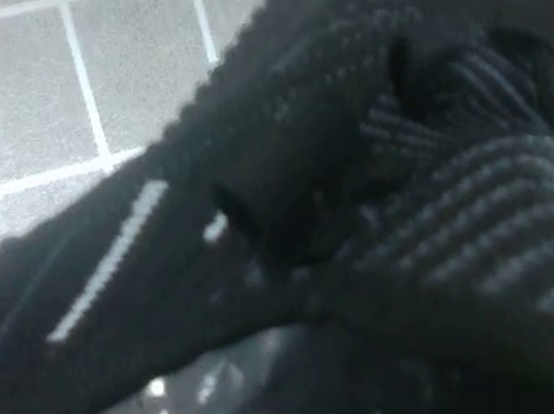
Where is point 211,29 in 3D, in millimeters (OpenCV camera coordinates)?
(-19, -53, 298)

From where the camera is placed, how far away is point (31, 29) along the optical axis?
281mm

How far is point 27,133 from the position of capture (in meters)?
0.282

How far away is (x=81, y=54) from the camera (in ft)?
0.937

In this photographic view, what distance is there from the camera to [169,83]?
295 millimetres

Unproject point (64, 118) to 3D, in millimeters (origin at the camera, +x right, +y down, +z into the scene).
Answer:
(-61, -25, 285)

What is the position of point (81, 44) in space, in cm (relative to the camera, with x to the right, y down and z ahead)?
(-5.6, -4.7, 28.5)

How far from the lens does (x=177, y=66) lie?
295mm

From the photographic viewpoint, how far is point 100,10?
0.286 meters

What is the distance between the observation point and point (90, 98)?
287 mm

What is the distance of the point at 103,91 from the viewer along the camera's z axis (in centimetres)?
28.8

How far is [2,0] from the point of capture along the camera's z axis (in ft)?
0.910
